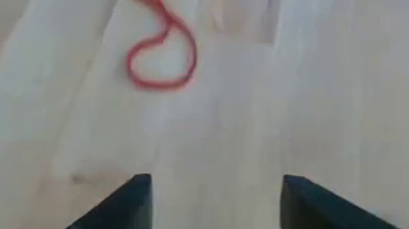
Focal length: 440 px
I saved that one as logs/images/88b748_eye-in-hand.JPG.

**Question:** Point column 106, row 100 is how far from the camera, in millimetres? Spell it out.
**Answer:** two hundred five millimetres

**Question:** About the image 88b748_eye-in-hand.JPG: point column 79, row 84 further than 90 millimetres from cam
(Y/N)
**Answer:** Y

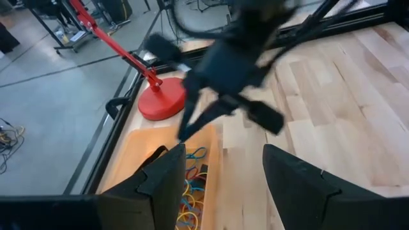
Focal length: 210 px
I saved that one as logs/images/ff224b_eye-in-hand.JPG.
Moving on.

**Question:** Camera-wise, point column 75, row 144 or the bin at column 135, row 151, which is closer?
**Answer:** the bin at column 135, row 151

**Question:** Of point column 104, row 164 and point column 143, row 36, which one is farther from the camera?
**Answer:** point column 143, row 36

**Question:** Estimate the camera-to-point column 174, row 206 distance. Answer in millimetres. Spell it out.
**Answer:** eighty-two millimetres

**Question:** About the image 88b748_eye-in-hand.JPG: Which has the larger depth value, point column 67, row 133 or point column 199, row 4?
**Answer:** point column 199, row 4

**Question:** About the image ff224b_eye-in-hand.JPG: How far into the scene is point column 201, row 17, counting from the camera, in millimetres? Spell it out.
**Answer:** three thousand one hundred nineteen millimetres

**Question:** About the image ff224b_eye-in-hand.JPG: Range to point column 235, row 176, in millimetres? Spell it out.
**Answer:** three hundred sixty-five millimetres

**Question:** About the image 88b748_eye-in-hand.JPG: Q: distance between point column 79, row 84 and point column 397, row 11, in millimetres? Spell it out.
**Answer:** one hundred seventy-four millimetres

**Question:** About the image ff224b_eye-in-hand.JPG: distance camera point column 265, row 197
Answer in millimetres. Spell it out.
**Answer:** three hundred twenty-seven millimetres

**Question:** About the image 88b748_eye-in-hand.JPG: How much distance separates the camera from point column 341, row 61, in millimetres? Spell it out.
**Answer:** two hundred twenty-six millimetres

